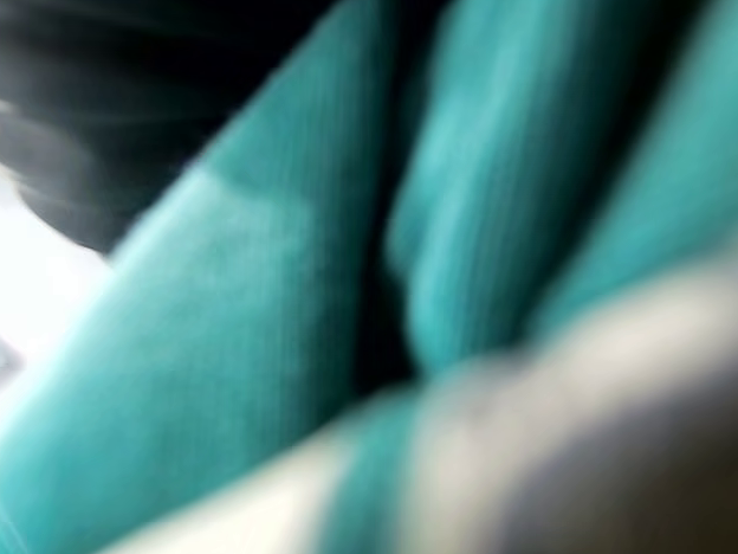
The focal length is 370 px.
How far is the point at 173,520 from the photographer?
0.199 ft

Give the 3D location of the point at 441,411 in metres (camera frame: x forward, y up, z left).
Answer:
(0.061, -0.022, -0.012)

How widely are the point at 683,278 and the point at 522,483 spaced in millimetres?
39

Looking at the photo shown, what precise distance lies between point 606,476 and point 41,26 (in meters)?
0.098

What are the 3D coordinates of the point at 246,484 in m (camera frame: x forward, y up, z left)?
(0.062, -0.036, 0.021)

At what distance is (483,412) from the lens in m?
0.058

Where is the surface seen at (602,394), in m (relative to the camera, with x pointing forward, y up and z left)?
(0.053, -0.016, -0.032)

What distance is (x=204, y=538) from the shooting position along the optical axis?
5.9 centimetres

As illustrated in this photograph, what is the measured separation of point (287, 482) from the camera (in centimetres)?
6.0

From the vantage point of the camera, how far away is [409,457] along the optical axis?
58 mm

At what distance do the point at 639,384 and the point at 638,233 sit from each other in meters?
0.027

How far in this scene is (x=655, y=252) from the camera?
0.063m

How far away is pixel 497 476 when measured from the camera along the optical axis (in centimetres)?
5.2

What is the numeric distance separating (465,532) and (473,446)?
0.036 feet

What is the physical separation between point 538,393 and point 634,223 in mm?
34

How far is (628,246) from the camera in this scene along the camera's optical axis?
0.215 feet

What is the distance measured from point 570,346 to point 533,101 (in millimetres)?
41

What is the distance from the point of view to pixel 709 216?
0.201ft
